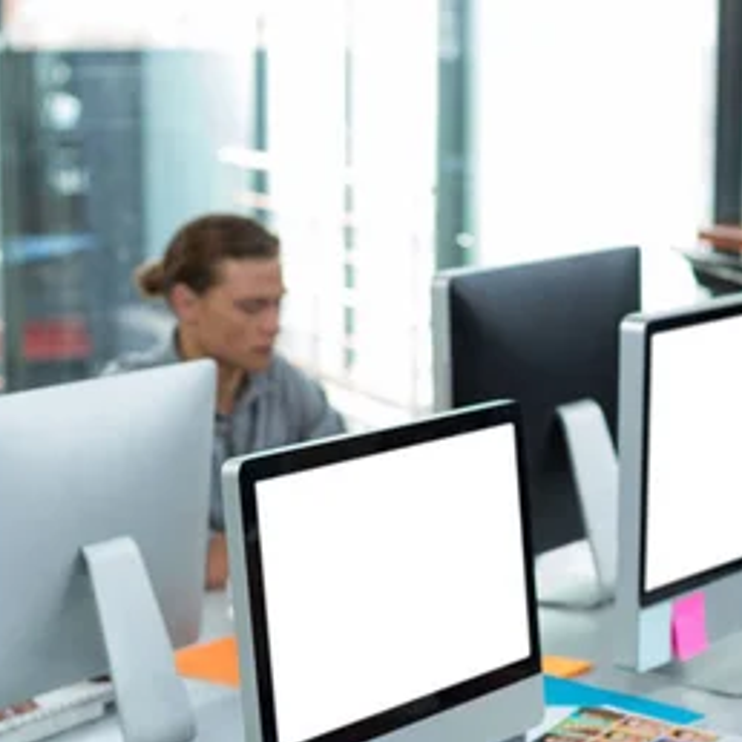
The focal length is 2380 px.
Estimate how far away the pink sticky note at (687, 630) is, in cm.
289.5
